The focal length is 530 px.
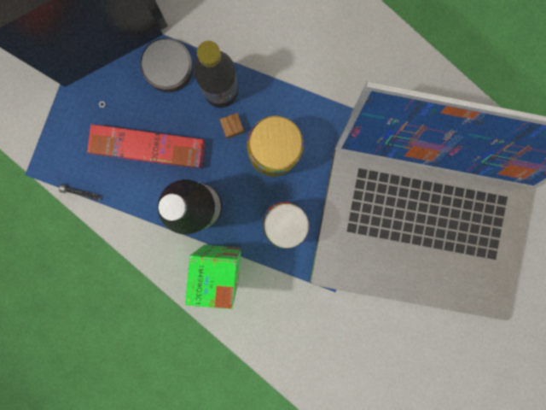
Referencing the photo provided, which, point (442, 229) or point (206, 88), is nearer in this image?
point (206, 88)

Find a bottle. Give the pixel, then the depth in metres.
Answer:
[216, 75], 0.746 metres

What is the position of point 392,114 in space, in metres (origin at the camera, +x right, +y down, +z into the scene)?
(0.171, -0.130, 0.763)

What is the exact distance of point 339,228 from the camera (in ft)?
3.00

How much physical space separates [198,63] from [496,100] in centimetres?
121.9

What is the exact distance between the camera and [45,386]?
1.62m

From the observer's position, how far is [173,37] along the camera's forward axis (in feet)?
3.01

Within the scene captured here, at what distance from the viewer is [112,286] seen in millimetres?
1630

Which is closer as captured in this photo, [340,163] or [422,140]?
[422,140]

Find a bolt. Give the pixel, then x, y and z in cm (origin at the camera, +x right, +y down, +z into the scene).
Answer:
(78, 192), at (-32.7, -2.1, 90.1)

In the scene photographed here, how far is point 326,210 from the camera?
913 mm

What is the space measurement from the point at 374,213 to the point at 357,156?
0.10 m

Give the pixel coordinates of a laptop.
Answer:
[439,197]

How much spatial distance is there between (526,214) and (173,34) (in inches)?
26.90

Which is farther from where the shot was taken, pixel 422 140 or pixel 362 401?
pixel 362 401

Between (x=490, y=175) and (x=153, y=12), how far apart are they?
0.61 meters

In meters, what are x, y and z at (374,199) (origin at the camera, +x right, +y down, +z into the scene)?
(0.173, -0.010, 0.915)

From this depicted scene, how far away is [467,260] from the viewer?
0.92 meters

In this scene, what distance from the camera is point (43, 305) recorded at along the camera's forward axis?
1625 millimetres

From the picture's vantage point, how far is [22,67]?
91.1 cm
